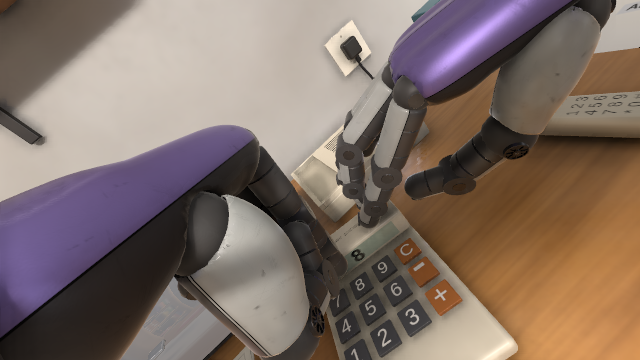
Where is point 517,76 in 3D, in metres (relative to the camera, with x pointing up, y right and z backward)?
(0.068, 0.131, -0.184)

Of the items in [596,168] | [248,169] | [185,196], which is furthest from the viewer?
[596,168]

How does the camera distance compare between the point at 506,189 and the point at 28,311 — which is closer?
the point at 28,311

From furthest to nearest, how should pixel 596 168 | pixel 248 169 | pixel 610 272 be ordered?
pixel 596 168, pixel 610 272, pixel 248 169

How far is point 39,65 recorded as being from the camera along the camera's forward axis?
1.536ft

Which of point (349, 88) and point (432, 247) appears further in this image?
point (349, 88)

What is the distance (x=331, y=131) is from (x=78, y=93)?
497mm

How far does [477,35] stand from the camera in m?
0.175

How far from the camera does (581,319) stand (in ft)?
0.649

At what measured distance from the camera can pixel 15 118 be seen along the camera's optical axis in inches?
18.58

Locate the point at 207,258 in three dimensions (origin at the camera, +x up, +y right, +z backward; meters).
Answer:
(-0.034, -0.048, -0.119)

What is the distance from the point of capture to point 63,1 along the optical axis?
45.5cm

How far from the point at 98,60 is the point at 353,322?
0.594 metres

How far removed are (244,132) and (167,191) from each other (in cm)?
9.4

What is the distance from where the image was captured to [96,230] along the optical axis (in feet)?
0.267

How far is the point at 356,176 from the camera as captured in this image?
30.3 centimetres

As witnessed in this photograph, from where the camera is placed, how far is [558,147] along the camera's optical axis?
30.0cm

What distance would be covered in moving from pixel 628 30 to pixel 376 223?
15.88 inches

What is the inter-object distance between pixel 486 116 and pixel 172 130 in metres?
0.565

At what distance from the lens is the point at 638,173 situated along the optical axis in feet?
0.778

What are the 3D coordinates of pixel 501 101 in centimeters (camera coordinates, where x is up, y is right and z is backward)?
(5.6, 13.0, -20.0)

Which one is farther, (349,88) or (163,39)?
(349,88)

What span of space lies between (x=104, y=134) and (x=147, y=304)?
1.886ft
